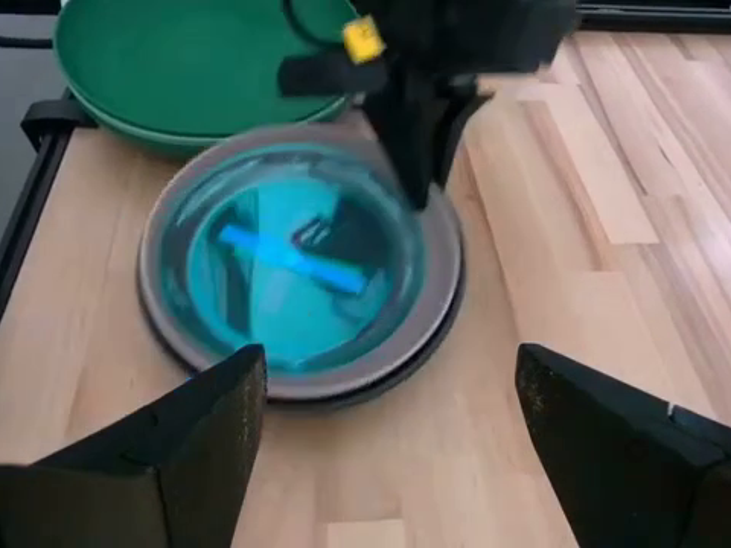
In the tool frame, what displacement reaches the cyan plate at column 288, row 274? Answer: Left by 0.049 meters, then down by 0.047 meters, then forward by 0.182 meters
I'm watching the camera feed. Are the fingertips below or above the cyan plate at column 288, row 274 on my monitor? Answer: Below
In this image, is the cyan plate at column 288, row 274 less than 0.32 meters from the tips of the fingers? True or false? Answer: True
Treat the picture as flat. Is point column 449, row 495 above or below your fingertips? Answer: Below
